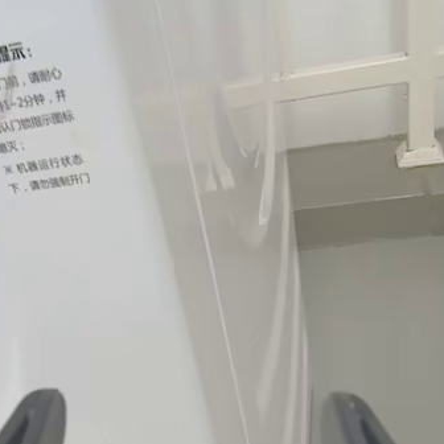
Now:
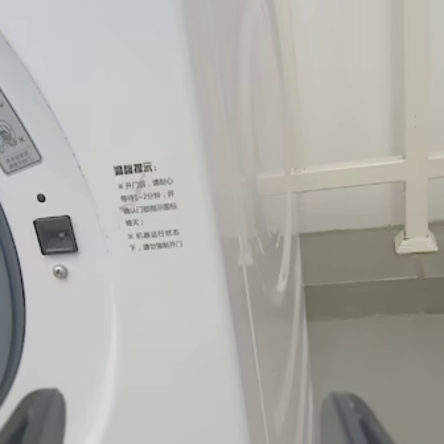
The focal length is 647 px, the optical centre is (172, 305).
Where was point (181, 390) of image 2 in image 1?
[115, 387]
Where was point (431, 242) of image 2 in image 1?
[438, 153]
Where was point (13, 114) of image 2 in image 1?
out of view
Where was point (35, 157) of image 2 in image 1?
out of view
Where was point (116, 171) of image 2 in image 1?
out of view
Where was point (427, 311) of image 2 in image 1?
[433, 232]
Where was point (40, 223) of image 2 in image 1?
out of view
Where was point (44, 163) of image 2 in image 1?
out of view
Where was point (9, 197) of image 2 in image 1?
out of view
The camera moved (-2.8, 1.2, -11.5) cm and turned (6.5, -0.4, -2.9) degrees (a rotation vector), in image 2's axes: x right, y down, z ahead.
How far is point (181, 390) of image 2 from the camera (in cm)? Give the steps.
Same point in image 1: (115, 387)
Lens distortion: small
Without the rotation = (115, 387) rotated by (-6.5, 0.4, 2.9) degrees = (112, 460)
Shift in y = 460 - 390 = 70 px
Pixels from centre = 460 - 305 = 155 px
Depth = (focal length * move down - pixels from centre * move ahead) / shift = (647 * 1.2 - 155 * (-11.5)) / 70 = (776.4 - (-1782.5)) / 70 = 2558.9 / 70 = 36.6 cm
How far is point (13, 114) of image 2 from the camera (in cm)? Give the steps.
Same point in image 1: out of view, so can't triangulate
Depth by eye ~ 32.8 cm
